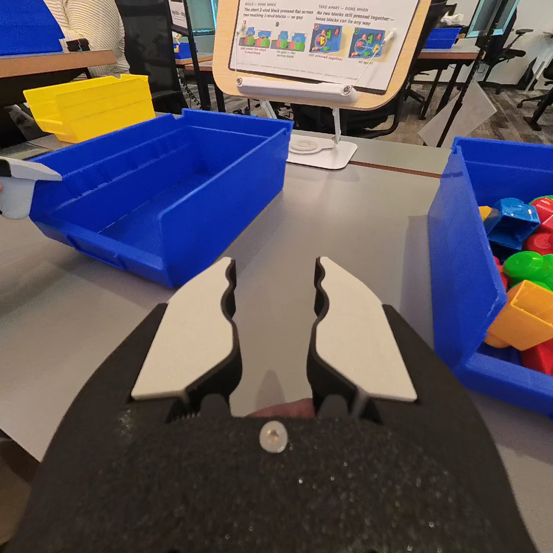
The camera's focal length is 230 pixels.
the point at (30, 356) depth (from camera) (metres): 0.21
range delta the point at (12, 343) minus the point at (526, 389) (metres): 0.08
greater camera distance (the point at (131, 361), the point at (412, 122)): point at (412, 122)
